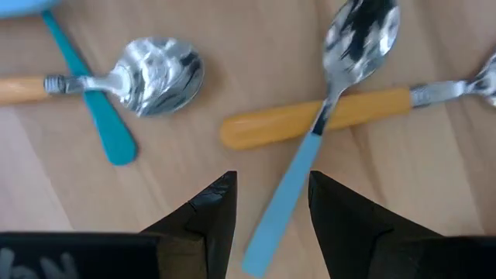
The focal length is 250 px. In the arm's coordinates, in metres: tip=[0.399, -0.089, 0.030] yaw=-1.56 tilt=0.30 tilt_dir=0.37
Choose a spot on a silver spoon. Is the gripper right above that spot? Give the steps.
Silver spoon: pixel (360, 38)
Where the gripper would land: (274, 172)
Gap right in the picture ≈ 0.038 m
Gap up in the picture ≈ 0.064 m
Picture right, in the arm's axes = (cos(yaw), sin(yaw)) = (cos(-1.56), sin(-1.56)) = (0.011, -1.000)
Picture up, in the arm's axes = (-sin(yaw), cos(yaw)) = (1.000, 0.011)
Move = gap right × picture right + gap up × picture up = 0.038 × (0.011, -1.000) + 0.064 × (1.000, 0.011) = (0.064, -0.037) m
Target = tip + move = (0.399, -0.089) + (0.064, -0.037) = (0.463, -0.126) m
Distance to move = √(0.064² + (-0.037)²) = 0.074 m
Lined up (within 0.02 m)? 0.074 ≥ 0.02, so no
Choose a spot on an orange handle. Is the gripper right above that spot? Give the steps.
Orange handle: pixel (21, 89)
Where the gripper would land: (274, 172)
Gap right in the picture ≈ -0.145 m
Gap up in the picture ≈ 0.048 m
Picture right, in the arm's axes = (cos(yaw), sin(yaw)) = (cos(-1.56), sin(-1.56)) = (0.011, -1.000)
Picture up, in the arm's axes = (-sin(yaw), cos(yaw)) = (1.000, 0.011)
Move = gap right × picture right + gap up × picture up = -0.145 × (0.011, -1.000) + 0.048 × (1.000, 0.011) = (0.046, 0.146) m
Target = tip + move = (0.399, -0.089) + (0.046, 0.146) = (0.445, 0.057) m
Distance to move = √(0.046² + 0.146²) = 0.153 m
Lined up (within 0.02 m)? 0.153 ≥ 0.02, so no
